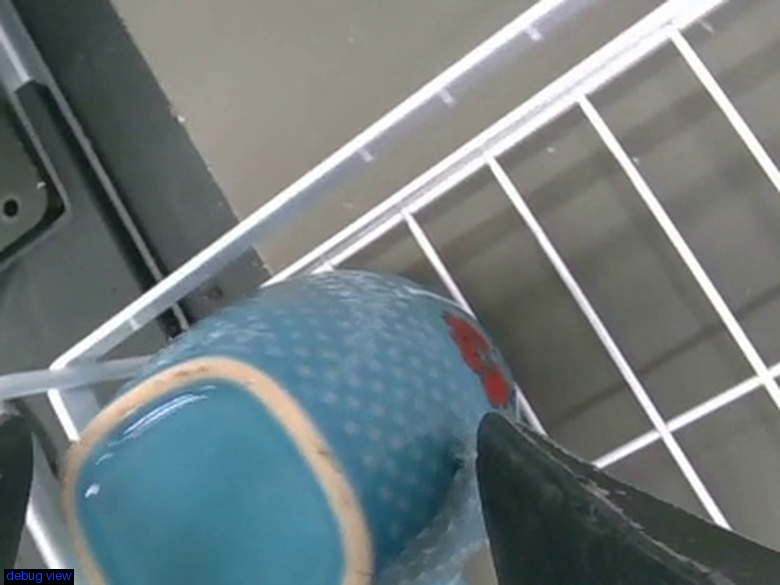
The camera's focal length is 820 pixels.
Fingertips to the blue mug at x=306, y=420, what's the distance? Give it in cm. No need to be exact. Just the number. 3
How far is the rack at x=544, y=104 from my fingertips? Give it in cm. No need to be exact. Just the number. 11
